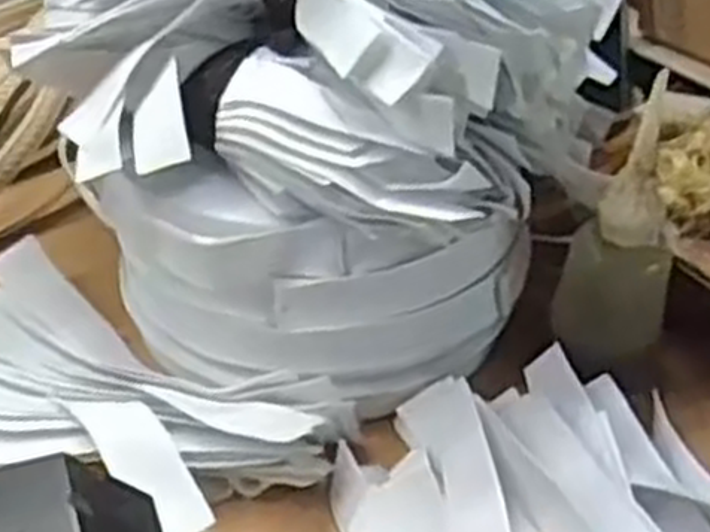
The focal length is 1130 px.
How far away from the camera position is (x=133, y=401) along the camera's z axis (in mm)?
523

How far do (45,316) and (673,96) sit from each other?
0.363m

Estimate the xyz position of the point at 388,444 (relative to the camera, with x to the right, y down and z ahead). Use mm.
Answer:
(15, 85, 549)

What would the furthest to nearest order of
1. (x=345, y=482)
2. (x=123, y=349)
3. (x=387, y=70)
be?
(x=123, y=349), (x=345, y=482), (x=387, y=70)

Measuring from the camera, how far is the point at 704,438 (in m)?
0.571

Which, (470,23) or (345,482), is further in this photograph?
(345,482)

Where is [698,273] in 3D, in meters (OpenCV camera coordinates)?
(0.164, 0.003, 0.557)

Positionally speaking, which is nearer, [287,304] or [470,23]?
[470,23]

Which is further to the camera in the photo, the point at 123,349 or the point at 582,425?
the point at 123,349

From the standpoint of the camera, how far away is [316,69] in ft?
1.653

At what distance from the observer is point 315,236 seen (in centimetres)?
51.3

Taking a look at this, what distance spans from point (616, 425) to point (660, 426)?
39mm

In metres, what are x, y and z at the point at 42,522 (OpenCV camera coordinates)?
(-0.089, 0.073, 0.320)

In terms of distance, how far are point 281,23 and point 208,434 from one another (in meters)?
0.189

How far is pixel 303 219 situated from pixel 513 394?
0.124 meters

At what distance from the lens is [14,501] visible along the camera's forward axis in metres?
0.324

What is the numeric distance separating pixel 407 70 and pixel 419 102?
0.014 metres

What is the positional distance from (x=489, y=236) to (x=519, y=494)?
120mm

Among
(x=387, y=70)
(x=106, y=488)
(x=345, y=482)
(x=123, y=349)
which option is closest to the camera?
(x=106, y=488)

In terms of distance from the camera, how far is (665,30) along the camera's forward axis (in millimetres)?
659

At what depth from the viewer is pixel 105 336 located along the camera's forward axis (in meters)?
0.581

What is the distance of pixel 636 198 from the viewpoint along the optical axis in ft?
1.691

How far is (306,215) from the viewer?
51.1 cm
